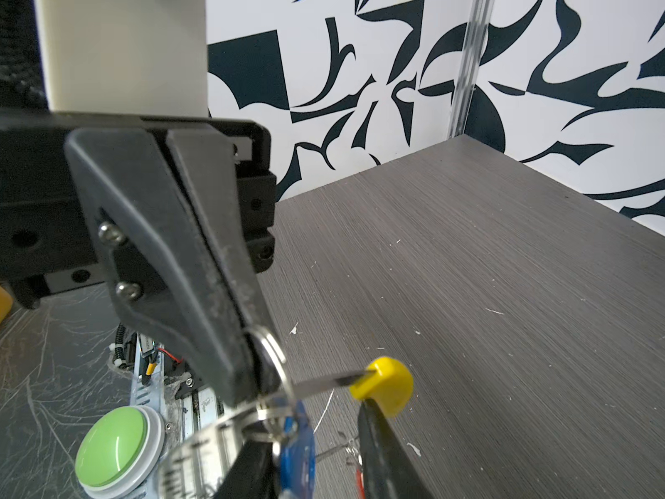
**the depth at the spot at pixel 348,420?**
Maybe 329 mm.

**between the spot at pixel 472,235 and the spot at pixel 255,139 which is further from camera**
The more distant is the spot at pixel 472,235.

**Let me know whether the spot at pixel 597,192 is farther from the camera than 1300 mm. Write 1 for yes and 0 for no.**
0

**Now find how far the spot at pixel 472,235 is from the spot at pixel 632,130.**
~308 mm

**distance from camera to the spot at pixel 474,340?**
Looks like 384 mm.

